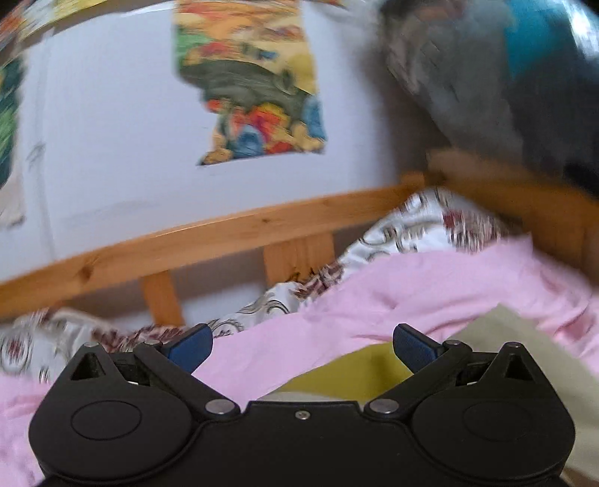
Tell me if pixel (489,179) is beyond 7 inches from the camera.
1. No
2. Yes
2
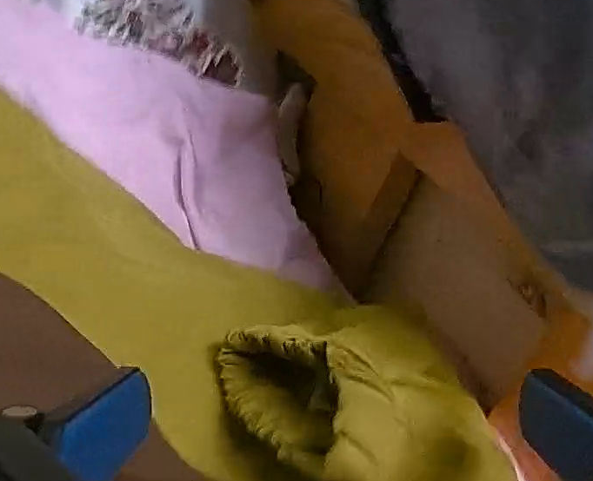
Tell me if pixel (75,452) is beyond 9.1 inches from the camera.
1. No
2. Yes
1
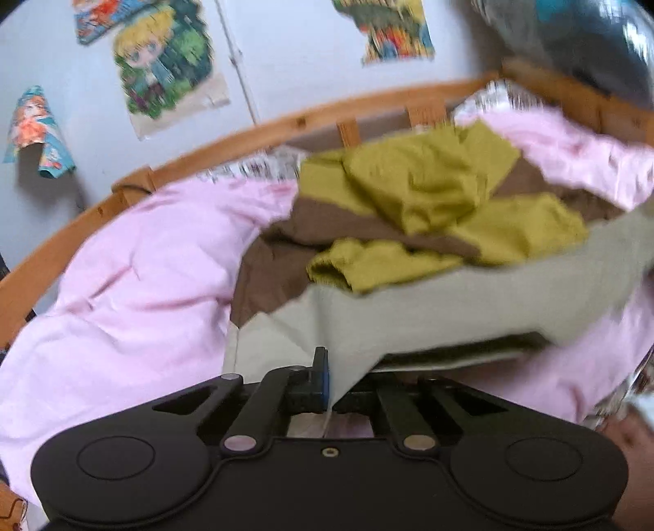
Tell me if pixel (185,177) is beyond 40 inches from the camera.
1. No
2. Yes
1
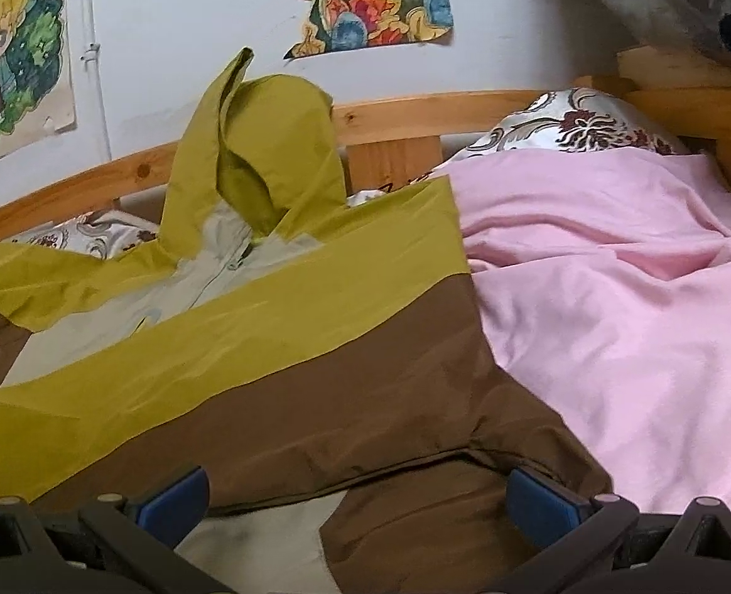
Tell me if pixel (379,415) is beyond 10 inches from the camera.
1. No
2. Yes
1
